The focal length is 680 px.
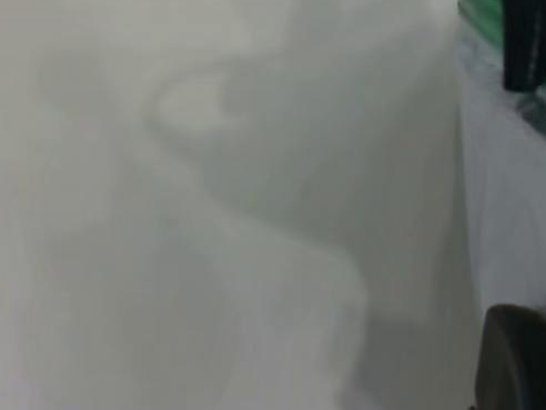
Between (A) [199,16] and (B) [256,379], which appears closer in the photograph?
(B) [256,379]

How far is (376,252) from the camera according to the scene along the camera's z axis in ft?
0.975

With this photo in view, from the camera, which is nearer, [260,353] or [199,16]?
[260,353]

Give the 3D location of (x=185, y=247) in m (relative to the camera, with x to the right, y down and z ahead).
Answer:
(-0.038, 0.019, 0.301)

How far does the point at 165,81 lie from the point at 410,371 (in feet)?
0.584

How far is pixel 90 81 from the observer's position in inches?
13.25

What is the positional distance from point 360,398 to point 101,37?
0.216 meters

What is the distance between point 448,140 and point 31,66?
0.678 ft

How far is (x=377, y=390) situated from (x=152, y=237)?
11.7 cm

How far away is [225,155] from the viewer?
31.8 cm

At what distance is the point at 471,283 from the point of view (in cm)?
29.0

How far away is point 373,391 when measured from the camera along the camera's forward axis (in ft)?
0.895

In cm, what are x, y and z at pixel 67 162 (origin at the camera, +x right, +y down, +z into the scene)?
(-9.6, -2.0, 31.9)

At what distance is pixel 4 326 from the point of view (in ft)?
0.941

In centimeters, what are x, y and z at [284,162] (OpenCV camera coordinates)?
(0.5, -2.0, 31.6)

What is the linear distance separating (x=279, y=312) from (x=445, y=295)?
7.1cm

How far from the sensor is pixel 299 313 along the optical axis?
0.942 ft

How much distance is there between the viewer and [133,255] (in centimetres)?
30.0

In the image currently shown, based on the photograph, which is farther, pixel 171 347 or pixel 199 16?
pixel 199 16

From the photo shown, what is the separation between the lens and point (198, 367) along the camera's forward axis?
0.279 m
